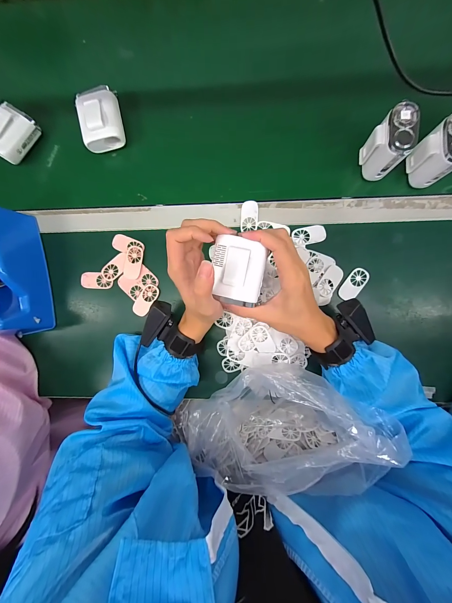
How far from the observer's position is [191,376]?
36.6cm

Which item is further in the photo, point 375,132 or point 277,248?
point 375,132

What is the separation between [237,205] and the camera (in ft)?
1.412

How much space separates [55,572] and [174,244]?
0.947 ft

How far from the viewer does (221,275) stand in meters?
0.304

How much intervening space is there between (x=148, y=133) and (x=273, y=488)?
0.586 meters

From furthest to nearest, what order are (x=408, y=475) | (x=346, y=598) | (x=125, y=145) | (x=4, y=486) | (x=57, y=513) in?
(x=125, y=145) → (x=4, y=486) → (x=408, y=475) → (x=57, y=513) → (x=346, y=598)

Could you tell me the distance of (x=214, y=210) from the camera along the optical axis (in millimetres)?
434

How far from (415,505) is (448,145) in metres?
0.438

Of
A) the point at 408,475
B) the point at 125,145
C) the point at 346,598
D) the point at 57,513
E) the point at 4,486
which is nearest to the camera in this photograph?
the point at 346,598

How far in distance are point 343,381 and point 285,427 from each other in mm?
137

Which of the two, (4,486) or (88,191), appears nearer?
(4,486)

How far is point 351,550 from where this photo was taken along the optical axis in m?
0.227

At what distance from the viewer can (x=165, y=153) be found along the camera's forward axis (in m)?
0.460

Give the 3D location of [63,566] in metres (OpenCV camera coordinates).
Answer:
(-0.125, 0.204, 0.191)

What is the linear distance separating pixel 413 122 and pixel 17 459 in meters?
0.745

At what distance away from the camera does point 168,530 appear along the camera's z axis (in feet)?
0.759

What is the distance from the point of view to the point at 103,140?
422 mm

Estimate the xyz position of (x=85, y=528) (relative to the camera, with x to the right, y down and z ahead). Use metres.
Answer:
(-0.121, 0.195, 0.214)

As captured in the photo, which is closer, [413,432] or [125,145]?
[413,432]

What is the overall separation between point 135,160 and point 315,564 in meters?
0.591

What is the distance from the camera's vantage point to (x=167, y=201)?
0.481 m

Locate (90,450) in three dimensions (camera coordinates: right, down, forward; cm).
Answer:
(-17.5, 19.2, 32.2)
